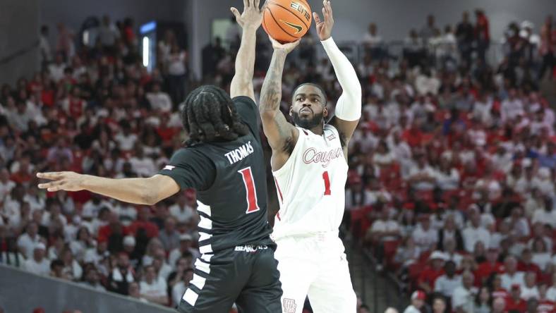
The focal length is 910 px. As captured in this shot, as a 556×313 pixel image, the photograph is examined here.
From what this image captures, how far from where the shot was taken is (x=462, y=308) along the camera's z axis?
519 inches

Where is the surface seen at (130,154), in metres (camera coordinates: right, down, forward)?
(-2.63, -0.04, 16.28)

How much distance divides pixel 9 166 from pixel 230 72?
690cm

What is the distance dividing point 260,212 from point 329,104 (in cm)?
1456

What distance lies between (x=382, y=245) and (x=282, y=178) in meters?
8.77

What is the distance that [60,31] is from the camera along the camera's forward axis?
22.4 m

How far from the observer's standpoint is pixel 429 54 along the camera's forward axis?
23.4 meters

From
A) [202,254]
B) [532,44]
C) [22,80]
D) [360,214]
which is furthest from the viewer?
[532,44]

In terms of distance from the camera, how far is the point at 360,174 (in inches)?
660

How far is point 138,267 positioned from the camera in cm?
1324

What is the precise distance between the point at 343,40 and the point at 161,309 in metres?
16.3

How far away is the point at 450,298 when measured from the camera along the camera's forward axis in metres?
13.5

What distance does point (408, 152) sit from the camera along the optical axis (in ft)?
59.3

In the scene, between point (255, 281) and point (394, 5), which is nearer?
point (255, 281)

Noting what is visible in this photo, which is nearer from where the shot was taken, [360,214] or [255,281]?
[255,281]

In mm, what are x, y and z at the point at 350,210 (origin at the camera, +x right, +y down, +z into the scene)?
(1241, 926, 15633)

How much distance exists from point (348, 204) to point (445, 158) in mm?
2573

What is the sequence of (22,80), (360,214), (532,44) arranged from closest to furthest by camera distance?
1. (360,214)
2. (22,80)
3. (532,44)

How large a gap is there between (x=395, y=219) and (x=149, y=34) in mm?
12587

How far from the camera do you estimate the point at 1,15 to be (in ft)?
66.1

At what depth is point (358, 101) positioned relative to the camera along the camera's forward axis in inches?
261

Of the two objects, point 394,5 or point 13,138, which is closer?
point 13,138

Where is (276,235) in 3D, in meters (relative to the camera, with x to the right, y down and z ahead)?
(-0.01, 0.54, 6.30)
